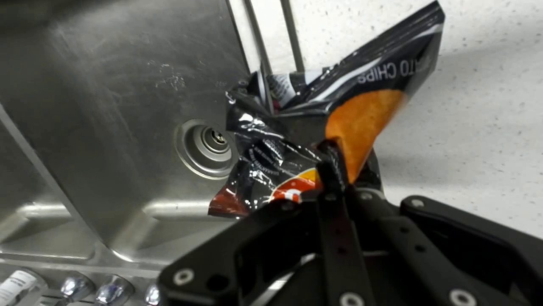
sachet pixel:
(365, 123)
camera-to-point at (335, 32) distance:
24.3 centimeters
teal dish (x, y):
Not in this picture
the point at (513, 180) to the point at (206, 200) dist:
45.6 centimeters
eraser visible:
N
